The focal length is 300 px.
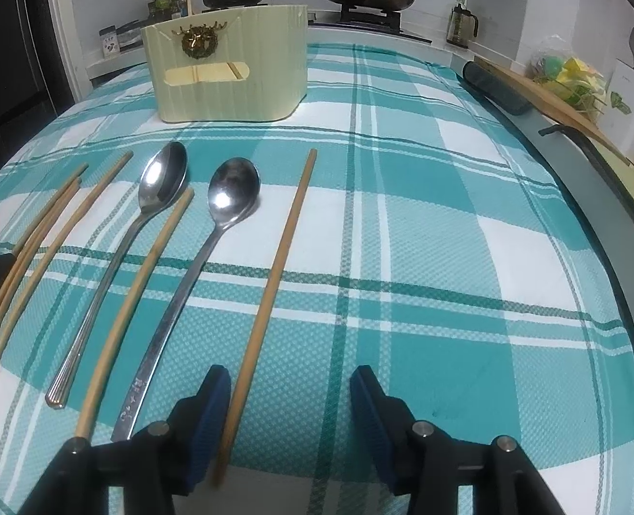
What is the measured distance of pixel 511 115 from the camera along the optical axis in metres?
0.336

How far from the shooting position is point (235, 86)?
245 millimetres

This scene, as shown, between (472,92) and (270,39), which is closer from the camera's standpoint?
(270,39)

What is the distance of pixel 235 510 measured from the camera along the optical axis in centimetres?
7.8

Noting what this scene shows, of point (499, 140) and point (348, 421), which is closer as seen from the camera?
point (348, 421)

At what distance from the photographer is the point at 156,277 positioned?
146 mm

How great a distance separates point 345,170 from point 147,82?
500mm

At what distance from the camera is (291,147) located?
23.9 centimetres

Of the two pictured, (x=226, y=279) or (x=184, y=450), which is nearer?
(x=184, y=450)

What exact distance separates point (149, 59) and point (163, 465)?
343 millimetres

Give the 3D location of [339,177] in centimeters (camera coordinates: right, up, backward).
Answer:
(1.7, 5.8, -21.2)

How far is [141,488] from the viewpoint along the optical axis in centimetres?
4.3

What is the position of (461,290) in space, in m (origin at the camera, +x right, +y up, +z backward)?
(0.082, -0.016, -0.152)

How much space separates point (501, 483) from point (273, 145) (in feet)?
0.852

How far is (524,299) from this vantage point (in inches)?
5.94

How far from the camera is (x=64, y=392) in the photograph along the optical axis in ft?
0.312

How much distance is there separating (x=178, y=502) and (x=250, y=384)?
2.40 inches

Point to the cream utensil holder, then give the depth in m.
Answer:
(228, 75), 0.236 m
